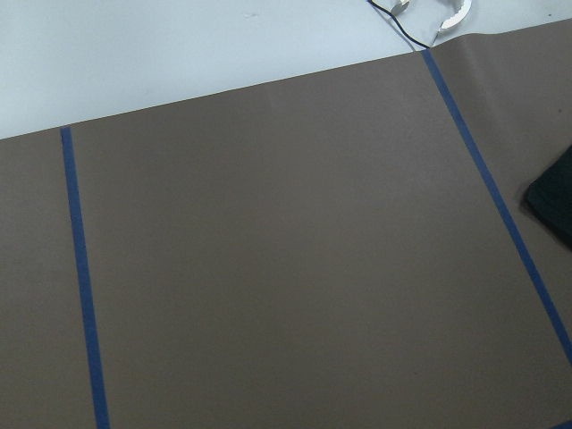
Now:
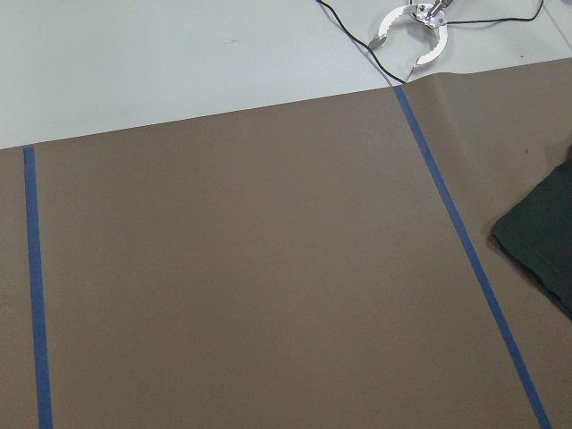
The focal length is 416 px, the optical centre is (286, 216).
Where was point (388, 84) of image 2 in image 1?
[412, 50]
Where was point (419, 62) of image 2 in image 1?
[443, 26]
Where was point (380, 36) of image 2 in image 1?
[402, 1]
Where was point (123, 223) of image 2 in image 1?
[160, 198]
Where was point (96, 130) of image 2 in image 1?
[123, 110]
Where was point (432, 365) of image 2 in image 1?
[469, 327]
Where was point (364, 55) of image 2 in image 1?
[386, 22]
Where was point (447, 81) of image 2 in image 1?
[476, 43]
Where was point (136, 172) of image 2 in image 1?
[169, 148]
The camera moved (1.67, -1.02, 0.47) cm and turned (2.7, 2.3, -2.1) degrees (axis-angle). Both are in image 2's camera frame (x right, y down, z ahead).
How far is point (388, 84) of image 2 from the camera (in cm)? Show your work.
In image 1: (412, 50)
Lens distortion: small
With the camera's turn undone = (412, 50) rotated by (-2.7, -2.3, 2.1) degrees = (397, 78)
Disparity in x = 397 - 388 = 9 px, too small to triangulate
Depth by eye ≈ 62.3 cm
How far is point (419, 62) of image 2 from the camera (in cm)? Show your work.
In image 1: (443, 26)
Lens distortion: small
With the camera's turn undone = (443, 26) rotated by (-2.7, -2.3, 2.1) degrees = (428, 57)
Disparity in x = 428 - 419 = 9 px, too small to triangulate
Depth by eye ≈ 63.5 cm
